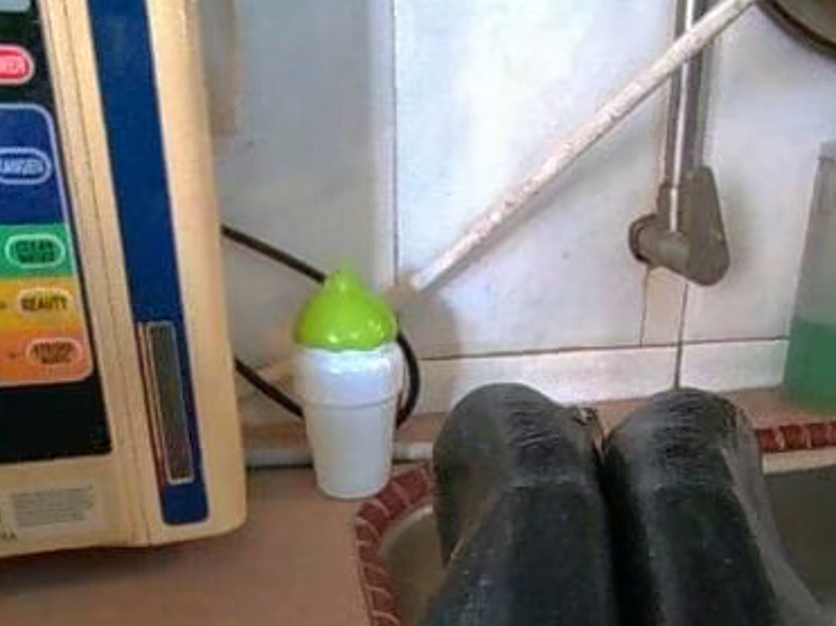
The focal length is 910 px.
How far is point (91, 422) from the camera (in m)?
0.343
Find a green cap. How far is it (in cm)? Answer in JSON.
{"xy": [345, 320], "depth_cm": 42.5}
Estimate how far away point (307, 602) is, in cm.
37.8
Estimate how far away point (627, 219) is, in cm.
56.3
